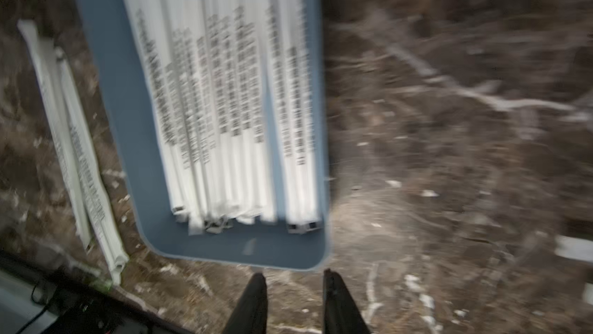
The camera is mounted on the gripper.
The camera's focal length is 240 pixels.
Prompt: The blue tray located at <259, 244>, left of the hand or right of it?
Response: Left

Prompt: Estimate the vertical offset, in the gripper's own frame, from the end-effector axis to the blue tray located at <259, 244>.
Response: 3.6 inches down

